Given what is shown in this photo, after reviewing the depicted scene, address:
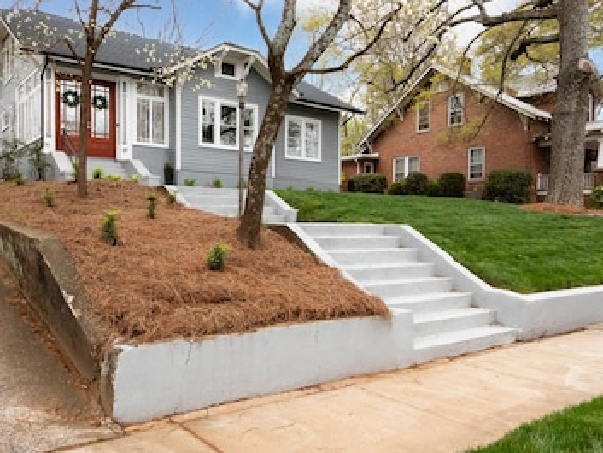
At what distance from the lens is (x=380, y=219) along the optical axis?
8731mm

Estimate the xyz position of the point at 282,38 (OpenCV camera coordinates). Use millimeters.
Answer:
(-193, -2013, 5603)

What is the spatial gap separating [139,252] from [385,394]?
2632 millimetres

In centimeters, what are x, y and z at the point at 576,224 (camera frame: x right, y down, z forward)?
(547, -5, 1041)

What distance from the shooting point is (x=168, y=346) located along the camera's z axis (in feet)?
12.3

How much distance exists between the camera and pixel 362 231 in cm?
772

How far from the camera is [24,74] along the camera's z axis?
1682cm

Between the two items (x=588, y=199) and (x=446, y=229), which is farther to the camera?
(x=588, y=199)

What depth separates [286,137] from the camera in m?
18.0

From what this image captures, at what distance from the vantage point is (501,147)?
77.6 ft

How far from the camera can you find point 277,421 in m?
3.67

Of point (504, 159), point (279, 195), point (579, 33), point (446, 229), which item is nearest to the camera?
point (446, 229)

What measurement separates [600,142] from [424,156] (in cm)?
841

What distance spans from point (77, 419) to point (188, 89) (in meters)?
13.5

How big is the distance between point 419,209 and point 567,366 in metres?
5.64

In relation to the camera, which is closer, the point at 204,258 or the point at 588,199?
the point at 204,258

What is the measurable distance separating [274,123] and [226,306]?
2.32 m

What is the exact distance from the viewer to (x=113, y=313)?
3.94 metres

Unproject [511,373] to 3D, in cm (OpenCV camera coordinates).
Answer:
(187, 129, 476)

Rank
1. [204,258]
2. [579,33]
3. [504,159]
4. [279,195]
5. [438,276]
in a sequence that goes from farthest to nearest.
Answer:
[504,159]
[579,33]
[279,195]
[438,276]
[204,258]

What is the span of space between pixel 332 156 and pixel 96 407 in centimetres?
1620

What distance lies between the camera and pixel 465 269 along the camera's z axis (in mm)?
6871

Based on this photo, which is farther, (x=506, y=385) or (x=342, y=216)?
(x=342, y=216)
